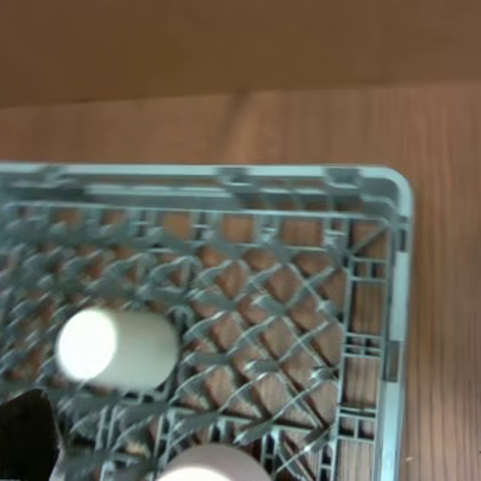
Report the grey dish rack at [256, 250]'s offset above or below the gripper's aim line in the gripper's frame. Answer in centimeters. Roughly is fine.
down: 13
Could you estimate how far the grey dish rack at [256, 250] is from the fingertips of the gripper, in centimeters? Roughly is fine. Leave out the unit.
38
